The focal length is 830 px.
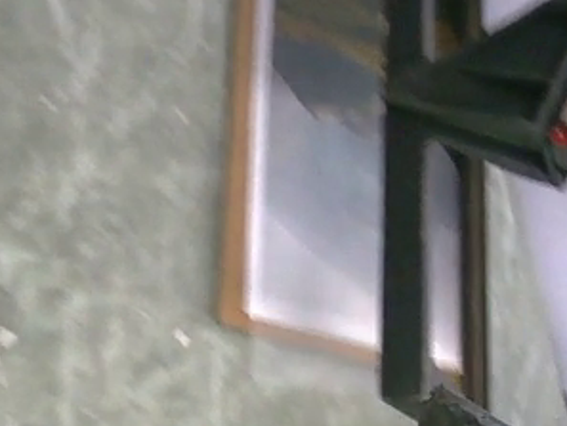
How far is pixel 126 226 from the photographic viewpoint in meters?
0.443

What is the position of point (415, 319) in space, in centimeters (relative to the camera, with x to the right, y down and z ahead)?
(5.8, 4.9, 37.3)

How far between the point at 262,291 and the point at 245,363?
1.83 inches

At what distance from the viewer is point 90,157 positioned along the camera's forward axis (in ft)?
1.423

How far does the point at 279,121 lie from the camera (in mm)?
554

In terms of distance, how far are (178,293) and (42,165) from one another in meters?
0.107

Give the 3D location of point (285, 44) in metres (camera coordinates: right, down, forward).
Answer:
(0.000, -0.112, 0.574)

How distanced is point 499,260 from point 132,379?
448mm

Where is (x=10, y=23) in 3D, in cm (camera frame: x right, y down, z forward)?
(-13.6, -9.3, 41.1)

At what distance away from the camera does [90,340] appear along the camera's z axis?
41.0cm

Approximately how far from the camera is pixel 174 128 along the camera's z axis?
484 mm

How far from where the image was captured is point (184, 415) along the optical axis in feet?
1.472

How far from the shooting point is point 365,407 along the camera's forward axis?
0.577 m

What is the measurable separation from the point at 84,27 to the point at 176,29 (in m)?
0.069

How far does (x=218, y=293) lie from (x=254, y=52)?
16.4cm

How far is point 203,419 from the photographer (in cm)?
45.8

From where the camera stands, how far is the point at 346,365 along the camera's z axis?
57.0 cm

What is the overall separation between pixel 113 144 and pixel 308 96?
0.591 feet
